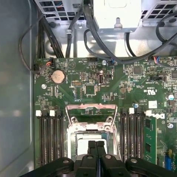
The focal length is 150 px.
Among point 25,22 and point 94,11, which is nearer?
point 94,11

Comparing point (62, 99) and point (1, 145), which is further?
point (62, 99)

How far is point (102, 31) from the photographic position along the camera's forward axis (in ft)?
0.51

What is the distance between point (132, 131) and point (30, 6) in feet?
0.81

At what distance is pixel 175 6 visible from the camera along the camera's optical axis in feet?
0.67

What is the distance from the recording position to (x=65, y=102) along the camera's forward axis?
22.7cm

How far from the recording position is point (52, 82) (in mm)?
229

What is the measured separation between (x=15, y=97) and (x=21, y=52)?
59 mm

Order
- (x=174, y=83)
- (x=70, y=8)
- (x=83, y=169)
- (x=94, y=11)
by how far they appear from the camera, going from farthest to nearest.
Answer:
(x=174, y=83)
(x=70, y=8)
(x=94, y=11)
(x=83, y=169)

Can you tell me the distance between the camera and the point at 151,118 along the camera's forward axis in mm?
198

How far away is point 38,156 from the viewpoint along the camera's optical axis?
22.4 centimetres

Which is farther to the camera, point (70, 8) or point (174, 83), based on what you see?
point (174, 83)

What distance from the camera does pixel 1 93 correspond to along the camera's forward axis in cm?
14.9

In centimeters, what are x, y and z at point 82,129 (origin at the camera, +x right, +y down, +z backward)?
(-1.0, 6.2, -22.1)

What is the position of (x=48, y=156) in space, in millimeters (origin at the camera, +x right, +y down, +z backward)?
(-62, 105, -223)

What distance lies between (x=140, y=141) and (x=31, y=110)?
0.17 m

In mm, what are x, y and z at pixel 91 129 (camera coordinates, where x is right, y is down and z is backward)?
(4, 63, -221)

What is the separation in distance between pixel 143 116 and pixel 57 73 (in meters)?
0.14

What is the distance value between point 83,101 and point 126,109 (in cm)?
6.4

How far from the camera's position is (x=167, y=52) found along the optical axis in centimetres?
23.7

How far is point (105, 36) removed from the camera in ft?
0.80

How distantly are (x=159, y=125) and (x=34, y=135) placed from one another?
0.19 m

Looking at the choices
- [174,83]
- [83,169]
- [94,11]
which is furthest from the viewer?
[174,83]
